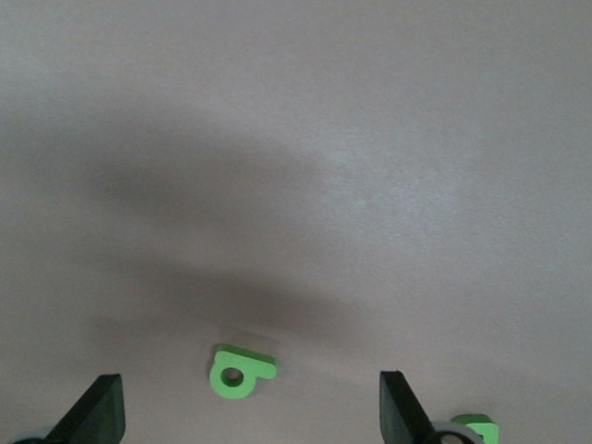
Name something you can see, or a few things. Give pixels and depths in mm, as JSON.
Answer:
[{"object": "green letter", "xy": [239, 373], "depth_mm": 227}]

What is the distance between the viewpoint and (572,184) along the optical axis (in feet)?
0.73

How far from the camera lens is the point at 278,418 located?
0.23 m

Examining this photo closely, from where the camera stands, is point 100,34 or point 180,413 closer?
point 100,34

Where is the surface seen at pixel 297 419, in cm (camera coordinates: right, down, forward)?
(0.1, 10.5, 23.0)

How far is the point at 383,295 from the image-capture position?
22.5 centimetres

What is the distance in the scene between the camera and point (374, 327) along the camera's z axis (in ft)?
0.74

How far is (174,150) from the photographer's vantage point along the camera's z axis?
0.21m

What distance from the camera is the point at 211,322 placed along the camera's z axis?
0.22m

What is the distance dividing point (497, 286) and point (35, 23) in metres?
0.26

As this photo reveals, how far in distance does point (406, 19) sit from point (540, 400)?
0.21 m

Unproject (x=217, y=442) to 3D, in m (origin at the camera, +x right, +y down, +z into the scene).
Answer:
(-0.042, 0.118, 0.230)

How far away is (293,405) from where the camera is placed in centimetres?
22.9

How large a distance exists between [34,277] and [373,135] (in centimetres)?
18.6

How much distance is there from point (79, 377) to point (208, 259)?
0.09 metres

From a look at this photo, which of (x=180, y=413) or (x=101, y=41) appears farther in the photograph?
(x=180, y=413)

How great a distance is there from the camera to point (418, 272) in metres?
0.22
